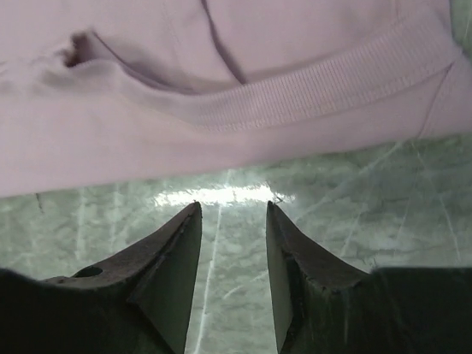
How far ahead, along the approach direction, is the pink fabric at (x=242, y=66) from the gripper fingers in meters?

About 0.076 m.

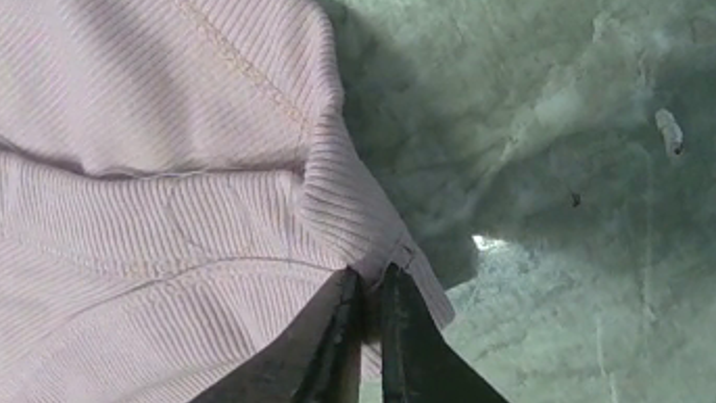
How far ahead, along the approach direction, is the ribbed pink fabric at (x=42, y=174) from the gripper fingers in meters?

About 0.039 m.

